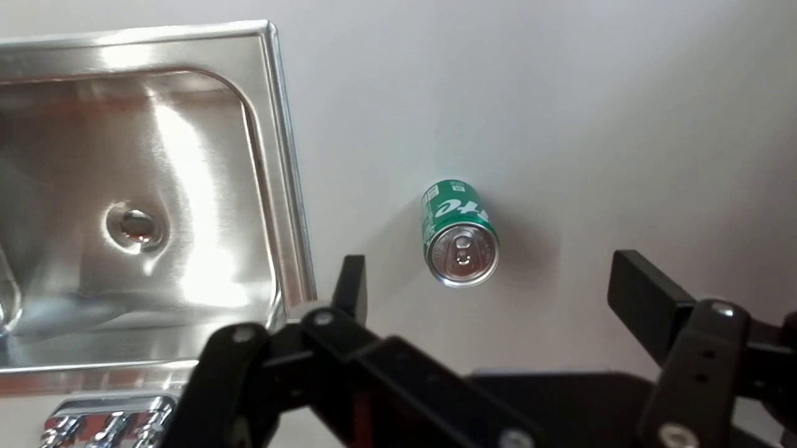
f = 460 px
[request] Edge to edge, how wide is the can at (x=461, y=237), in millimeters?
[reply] 52
